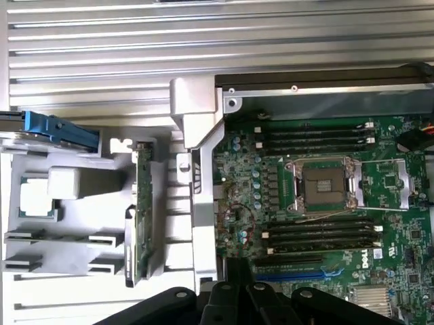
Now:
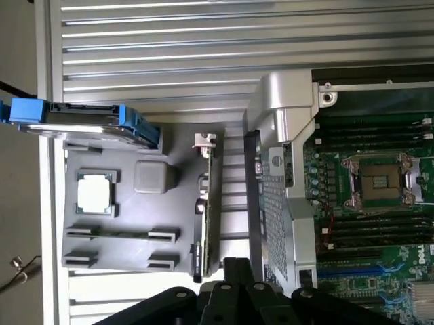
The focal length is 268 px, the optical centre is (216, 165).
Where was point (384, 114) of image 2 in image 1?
[328, 117]
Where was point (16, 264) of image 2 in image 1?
out of view
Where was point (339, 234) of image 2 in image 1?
[281, 239]
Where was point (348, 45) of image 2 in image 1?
[296, 48]
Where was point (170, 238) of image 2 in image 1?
[111, 242]
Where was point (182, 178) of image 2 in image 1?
[127, 181]
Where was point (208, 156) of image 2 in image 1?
[136, 161]
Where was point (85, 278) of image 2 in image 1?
[31, 282]
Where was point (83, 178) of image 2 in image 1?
[26, 182]
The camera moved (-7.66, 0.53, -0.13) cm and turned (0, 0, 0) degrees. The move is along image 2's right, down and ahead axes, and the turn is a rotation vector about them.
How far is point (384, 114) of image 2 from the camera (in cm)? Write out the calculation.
Match in image 1: (328, 117)
Lens distortion: small
Without the rotation = (328, 117) rotated by (0, 0, 0) degrees = (328, 117)
Parallax in x = 328 − 384 = -56 px
Pixels from centre = 328 − 216 = 112 px
Depth = (focal length × move right − pixels from centre × move ahead) / parallax = (268 × (-7.66) − 112 × (-0.13)) / (-56) = (-2052.88 − (-14.56)) / (-56) = -2038.32 / (-56) = 36.4 cm
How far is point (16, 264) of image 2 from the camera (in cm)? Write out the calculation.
Match in image 1: out of view, so can't triangulate
Depth ≈ 54.6 cm
